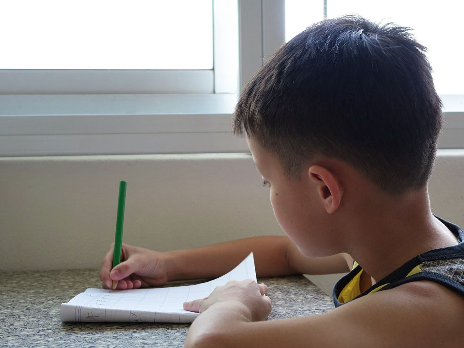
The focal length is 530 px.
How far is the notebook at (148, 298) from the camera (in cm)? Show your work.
Edges: (62, 320), (256, 278)
Physical span ~ 26.1 cm
Span in the image = sqrt((256 - 62)**2 + (320 - 278)**2) = 198 px
Distance from the camera = focal length * physical span / span in the image = 530 * 26.1 / 198 = 69.9 cm
